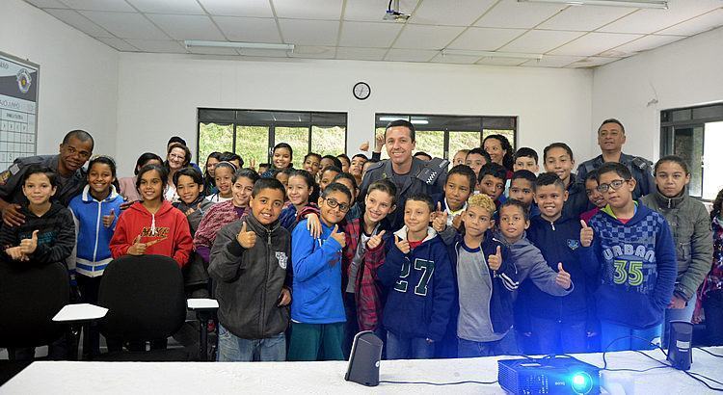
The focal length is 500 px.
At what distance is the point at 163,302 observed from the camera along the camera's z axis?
2574 mm

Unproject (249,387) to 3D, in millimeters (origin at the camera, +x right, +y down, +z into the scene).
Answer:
(-328, 557, 1475)

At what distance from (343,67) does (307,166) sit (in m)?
2.88

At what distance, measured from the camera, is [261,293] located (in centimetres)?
245

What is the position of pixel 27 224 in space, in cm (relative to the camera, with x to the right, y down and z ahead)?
(-195, 16, 294)

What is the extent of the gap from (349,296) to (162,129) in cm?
588

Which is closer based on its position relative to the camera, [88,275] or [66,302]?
[66,302]

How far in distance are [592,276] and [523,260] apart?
16.5 inches

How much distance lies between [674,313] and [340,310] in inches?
90.1

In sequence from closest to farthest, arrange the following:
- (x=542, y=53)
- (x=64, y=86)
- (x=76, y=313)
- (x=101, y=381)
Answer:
(x=101, y=381) < (x=76, y=313) < (x=64, y=86) < (x=542, y=53)

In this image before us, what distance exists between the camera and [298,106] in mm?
7816

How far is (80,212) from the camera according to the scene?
3250mm

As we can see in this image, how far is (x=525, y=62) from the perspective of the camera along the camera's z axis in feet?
24.9

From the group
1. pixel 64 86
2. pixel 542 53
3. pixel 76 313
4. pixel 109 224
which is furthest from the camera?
pixel 542 53

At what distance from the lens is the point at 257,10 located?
5422 mm

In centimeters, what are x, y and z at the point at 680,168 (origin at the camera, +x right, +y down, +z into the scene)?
(189, -17, 300)

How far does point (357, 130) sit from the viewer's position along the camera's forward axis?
7.93 metres

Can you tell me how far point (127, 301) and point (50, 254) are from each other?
63 cm

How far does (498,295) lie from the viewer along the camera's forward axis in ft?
8.37

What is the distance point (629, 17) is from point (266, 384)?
5598mm

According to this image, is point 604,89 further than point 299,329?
Yes

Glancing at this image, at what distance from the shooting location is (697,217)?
119 inches

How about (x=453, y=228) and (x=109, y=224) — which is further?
(x=109, y=224)
